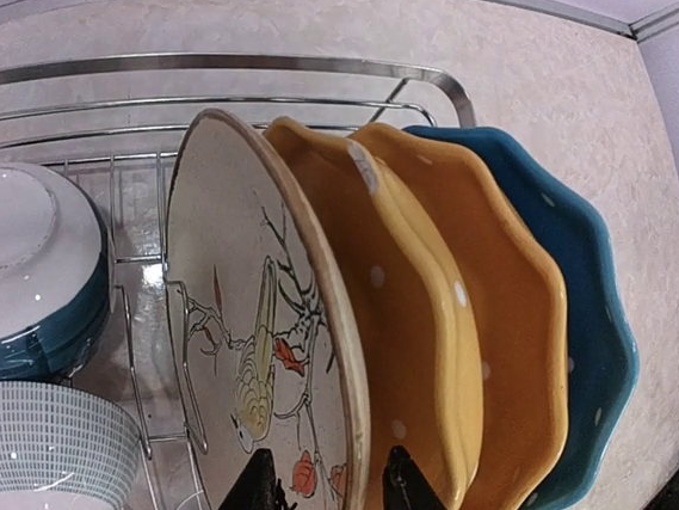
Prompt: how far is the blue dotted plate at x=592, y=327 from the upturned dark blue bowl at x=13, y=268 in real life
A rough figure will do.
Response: Around 21 cm, point to point.

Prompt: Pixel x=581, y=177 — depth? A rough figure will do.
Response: Maybe 40 cm.

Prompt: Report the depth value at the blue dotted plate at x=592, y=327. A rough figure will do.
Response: Its depth is about 12 cm.

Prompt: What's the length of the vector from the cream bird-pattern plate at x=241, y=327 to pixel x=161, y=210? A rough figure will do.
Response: It comes to 13 cm.

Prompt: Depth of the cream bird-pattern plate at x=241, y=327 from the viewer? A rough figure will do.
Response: I'd say 17 cm.

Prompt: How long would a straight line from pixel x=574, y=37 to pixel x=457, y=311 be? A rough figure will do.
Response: My estimate is 52 cm.

